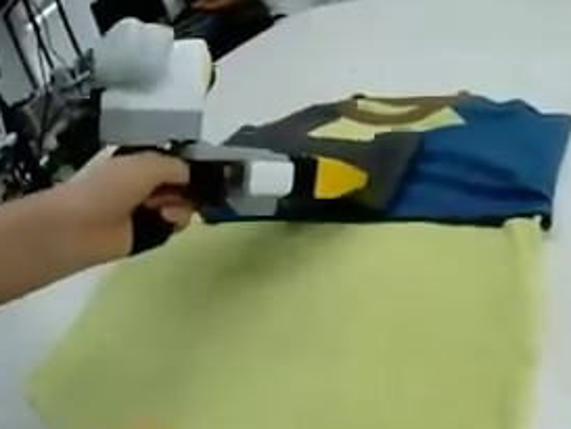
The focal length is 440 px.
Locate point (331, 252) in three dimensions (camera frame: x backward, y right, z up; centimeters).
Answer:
(-29.4, 3.1, -2.5)

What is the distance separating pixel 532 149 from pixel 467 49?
30.3 cm

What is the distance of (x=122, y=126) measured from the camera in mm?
240

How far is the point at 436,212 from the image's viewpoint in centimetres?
27.7

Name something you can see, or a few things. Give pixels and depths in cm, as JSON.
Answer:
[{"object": "template mat", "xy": [329, 379], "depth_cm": 21.6}, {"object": "garment", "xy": [434, 160], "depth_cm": 32.1}]

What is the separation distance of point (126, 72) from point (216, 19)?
2242 mm

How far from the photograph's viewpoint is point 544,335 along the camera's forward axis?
0.593 feet

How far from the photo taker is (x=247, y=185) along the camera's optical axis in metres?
0.26

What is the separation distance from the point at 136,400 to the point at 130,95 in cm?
18.5

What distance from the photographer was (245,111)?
602mm

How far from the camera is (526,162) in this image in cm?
27.4

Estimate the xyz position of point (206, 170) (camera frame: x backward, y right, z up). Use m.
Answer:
(-0.261, -0.048, 0.026)

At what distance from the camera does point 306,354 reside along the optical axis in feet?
0.77

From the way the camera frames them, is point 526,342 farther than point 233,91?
No

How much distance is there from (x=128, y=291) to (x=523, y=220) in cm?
31.3

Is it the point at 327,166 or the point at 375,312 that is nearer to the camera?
the point at 375,312

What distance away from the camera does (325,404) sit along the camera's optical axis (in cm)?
20.6

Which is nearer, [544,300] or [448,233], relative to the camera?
[544,300]
